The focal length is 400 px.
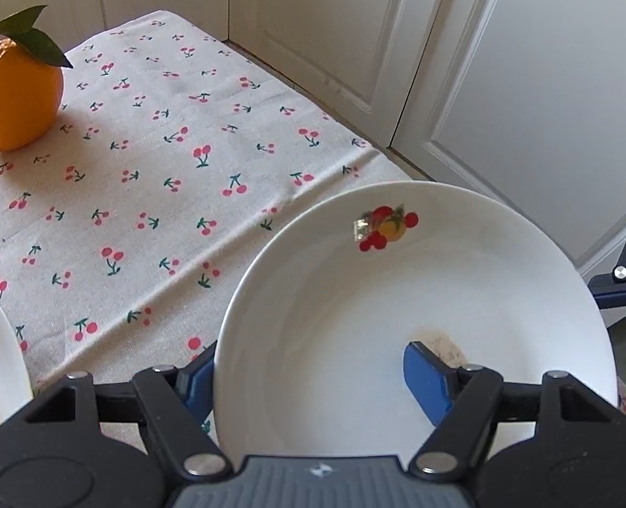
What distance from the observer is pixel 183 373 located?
10.9 centimetres

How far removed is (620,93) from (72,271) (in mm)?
692

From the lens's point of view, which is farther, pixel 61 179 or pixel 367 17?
pixel 367 17

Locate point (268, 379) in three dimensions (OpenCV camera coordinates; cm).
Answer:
(-1.7, 4.6, 14.0)

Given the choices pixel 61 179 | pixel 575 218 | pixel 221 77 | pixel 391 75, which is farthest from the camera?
pixel 391 75

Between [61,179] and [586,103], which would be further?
[586,103]

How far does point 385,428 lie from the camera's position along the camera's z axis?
0.145m

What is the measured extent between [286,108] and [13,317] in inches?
8.85

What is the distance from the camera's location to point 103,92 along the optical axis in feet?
0.864

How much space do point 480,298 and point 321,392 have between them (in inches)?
3.35

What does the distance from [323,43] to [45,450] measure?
947mm

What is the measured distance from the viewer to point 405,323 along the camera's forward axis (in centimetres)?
16.5

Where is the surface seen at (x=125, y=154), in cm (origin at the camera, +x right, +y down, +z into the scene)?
(-12.2, -6.5, 23.1)

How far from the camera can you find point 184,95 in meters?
0.265

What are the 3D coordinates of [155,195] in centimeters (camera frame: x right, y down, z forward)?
(-9.2, -3.4, 21.7)

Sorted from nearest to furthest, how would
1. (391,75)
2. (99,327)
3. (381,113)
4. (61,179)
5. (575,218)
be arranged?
(99,327) < (61,179) < (575,218) < (391,75) < (381,113)

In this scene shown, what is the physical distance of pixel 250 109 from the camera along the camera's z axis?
10.57 inches

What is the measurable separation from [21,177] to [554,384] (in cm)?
30.1

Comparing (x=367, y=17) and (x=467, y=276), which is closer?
(x=467, y=276)

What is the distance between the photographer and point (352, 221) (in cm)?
16.2

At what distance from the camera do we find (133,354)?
168 millimetres

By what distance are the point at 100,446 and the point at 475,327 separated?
158 millimetres

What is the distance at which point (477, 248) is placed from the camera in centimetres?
17.3
